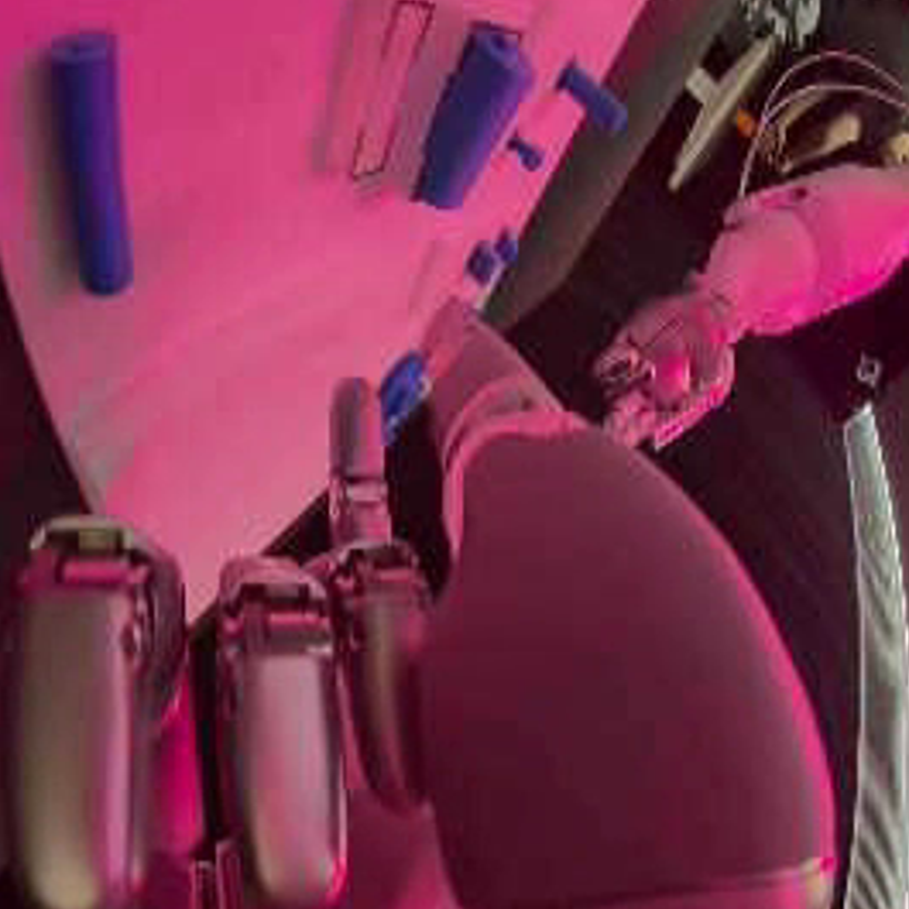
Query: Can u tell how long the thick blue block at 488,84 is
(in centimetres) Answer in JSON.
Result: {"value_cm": 6.2}
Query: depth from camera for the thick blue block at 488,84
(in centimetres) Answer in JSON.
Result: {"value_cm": 13.8}
